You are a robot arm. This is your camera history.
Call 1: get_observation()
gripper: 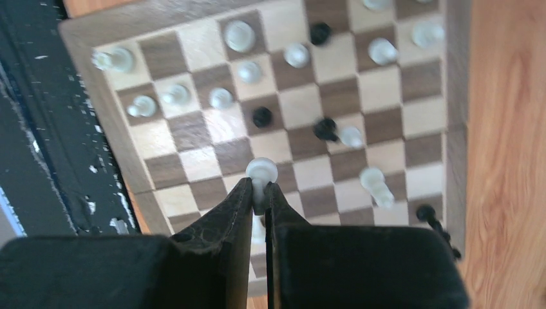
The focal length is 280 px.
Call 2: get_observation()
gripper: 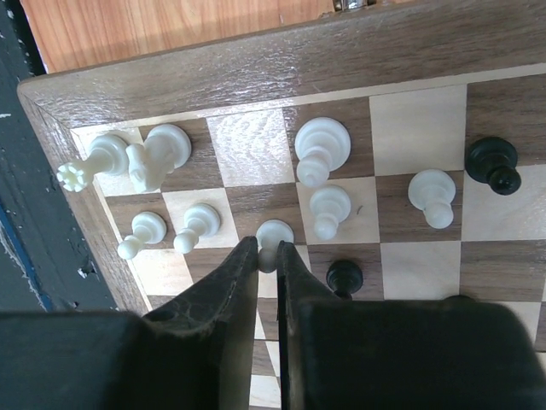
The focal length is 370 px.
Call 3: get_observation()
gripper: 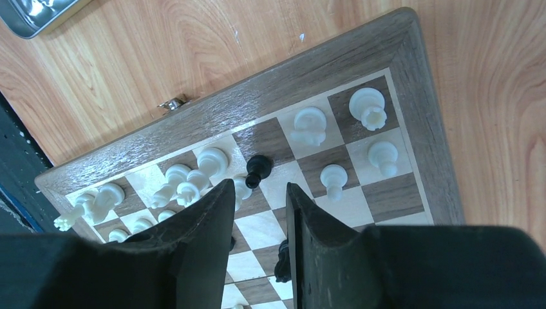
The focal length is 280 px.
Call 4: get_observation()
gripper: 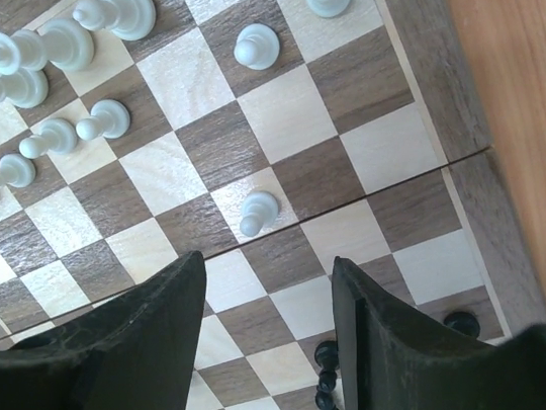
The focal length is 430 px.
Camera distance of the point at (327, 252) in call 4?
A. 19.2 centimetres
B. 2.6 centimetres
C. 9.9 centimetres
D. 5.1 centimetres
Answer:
A
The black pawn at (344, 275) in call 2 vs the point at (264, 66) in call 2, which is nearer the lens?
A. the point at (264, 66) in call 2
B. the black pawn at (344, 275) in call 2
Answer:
A
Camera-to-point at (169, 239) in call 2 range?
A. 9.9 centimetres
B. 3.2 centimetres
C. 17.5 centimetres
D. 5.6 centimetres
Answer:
C
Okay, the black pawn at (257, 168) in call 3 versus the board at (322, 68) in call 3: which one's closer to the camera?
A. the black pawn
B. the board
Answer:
B
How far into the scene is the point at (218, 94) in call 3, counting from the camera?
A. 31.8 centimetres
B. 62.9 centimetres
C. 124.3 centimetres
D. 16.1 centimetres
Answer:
D
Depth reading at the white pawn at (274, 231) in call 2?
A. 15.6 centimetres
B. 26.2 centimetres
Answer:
A
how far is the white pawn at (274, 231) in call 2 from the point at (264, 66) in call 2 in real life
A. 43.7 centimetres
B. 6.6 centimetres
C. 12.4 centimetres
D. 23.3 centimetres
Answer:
B
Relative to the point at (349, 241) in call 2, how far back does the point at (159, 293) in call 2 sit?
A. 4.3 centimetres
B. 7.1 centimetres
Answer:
A
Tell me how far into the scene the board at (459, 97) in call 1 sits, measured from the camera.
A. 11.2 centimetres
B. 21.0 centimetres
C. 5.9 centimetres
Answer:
B
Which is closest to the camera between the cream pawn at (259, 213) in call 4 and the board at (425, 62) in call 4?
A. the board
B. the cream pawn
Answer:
A
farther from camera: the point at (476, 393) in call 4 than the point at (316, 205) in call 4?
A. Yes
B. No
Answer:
B
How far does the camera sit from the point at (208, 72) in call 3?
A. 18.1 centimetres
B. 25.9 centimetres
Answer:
A
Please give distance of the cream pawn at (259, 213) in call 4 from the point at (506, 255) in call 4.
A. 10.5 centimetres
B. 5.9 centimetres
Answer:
A
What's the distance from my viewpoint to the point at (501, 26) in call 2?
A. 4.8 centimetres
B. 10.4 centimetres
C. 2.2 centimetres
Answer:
B
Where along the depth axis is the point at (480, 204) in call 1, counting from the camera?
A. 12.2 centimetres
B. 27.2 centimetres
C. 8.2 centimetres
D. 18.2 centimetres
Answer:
B
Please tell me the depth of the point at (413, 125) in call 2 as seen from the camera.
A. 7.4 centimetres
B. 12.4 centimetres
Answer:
B
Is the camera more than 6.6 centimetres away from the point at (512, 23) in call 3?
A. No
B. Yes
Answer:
B
